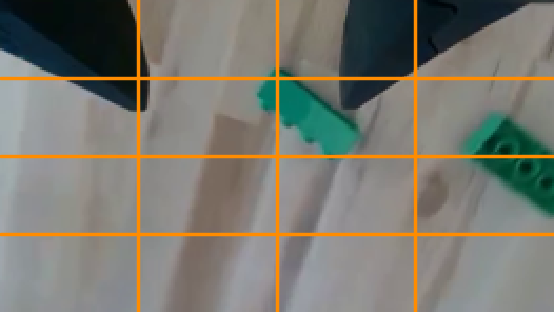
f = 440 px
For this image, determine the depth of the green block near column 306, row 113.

26.5 centimetres

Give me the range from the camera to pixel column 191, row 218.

31.1 centimetres

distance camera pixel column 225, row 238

31.1 centimetres

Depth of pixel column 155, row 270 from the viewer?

32.5 centimetres

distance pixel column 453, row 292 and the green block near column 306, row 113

16.2 centimetres

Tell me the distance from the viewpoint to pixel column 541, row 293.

28.8 centimetres

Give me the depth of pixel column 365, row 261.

30.0 centimetres

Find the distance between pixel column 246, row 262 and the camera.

31.3 centimetres

